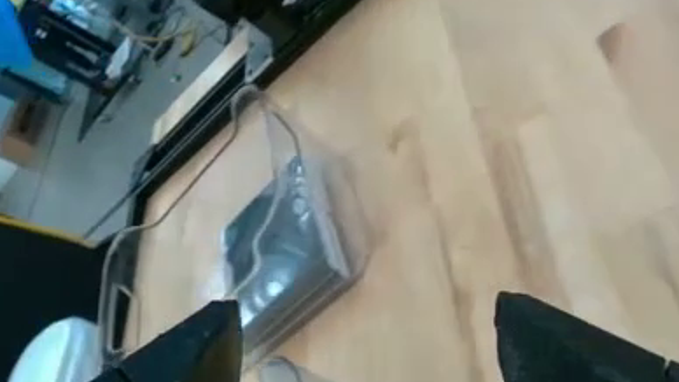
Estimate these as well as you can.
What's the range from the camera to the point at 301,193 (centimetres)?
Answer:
49.8 cm
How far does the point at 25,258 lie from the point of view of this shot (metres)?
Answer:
2.144 m
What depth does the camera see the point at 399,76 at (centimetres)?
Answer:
51.0 cm
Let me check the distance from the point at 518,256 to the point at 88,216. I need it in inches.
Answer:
148.2 in
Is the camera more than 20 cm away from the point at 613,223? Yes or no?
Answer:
Yes
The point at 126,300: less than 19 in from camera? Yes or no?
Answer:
No
